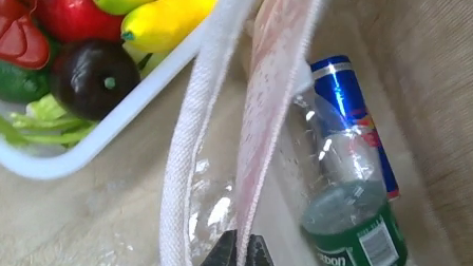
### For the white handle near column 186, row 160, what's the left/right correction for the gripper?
2.0 centimeters left

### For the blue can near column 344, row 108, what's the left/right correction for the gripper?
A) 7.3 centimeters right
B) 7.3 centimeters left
A)

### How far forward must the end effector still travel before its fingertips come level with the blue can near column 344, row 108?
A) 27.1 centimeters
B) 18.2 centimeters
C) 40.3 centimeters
B)

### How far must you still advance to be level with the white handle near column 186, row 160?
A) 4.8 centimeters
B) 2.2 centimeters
B)

